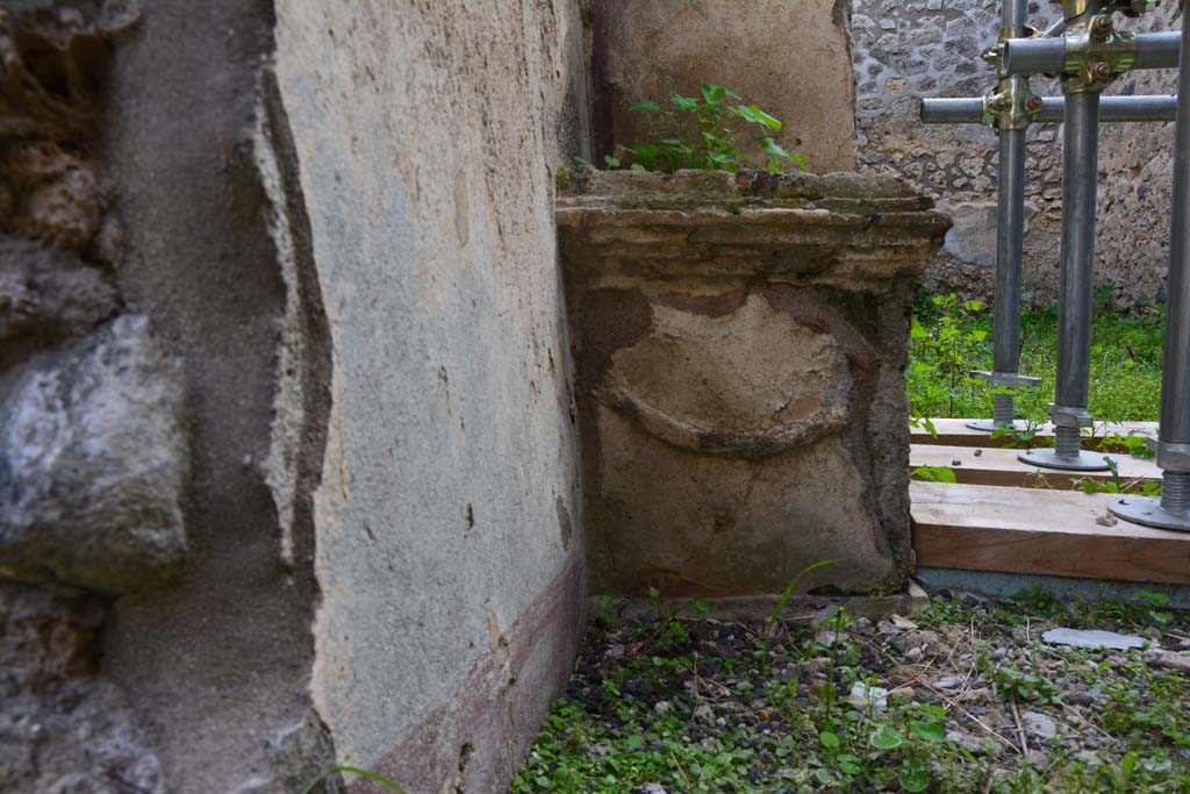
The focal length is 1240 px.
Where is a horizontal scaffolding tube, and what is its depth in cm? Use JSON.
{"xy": [1054, 109], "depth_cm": 221.6}
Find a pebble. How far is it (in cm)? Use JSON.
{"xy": [1094, 639], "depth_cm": 150.6}
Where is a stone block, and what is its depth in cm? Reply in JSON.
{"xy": [743, 376], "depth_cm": 154.6}
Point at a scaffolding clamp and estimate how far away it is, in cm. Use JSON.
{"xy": [1096, 55], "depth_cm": 178.2}
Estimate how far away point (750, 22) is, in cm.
166.4
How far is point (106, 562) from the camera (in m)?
0.882
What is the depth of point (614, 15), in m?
1.685
